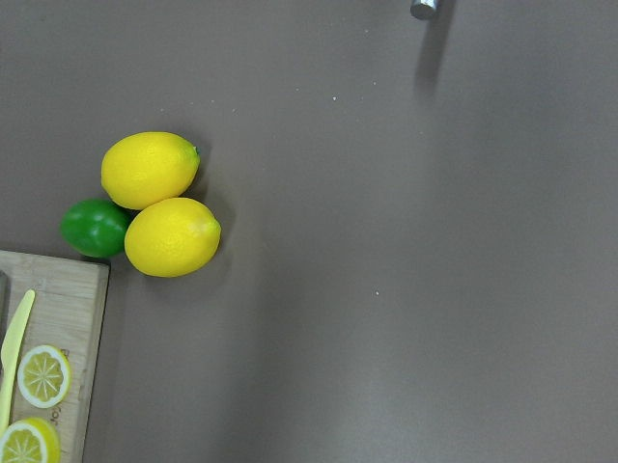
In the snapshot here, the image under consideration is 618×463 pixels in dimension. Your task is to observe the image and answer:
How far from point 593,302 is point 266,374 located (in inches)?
10.47

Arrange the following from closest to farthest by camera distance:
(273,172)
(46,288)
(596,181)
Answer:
1. (596,181)
2. (273,172)
3. (46,288)

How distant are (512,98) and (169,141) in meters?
0.289

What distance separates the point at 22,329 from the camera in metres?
0.435

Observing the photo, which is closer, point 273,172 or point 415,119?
point 415,119

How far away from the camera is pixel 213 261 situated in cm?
41.2

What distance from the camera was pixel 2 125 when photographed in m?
0.496

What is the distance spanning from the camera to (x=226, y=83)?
1.410ft

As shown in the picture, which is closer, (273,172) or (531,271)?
(531,271)

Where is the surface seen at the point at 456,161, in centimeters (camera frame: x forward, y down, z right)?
(36.8, -5.7, 12.0)

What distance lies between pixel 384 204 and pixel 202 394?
23.6cm

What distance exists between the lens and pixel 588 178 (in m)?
0.341

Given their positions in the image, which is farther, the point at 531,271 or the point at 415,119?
the point at 415,119

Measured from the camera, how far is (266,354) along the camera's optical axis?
0.391 m

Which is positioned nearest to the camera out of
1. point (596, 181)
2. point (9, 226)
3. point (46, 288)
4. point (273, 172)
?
point (596, 181)

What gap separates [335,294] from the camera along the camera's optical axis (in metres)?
0.381

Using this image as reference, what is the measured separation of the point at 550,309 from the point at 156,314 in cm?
33.8

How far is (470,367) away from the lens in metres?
0.348

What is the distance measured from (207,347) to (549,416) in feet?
0.931

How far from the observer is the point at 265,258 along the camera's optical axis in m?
0.401

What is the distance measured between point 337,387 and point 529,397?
5.80 inches

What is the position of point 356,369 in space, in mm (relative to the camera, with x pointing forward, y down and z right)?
(370, 116, 39)

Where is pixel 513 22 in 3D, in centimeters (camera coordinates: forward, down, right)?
(36.8, -17.2, 16.8)
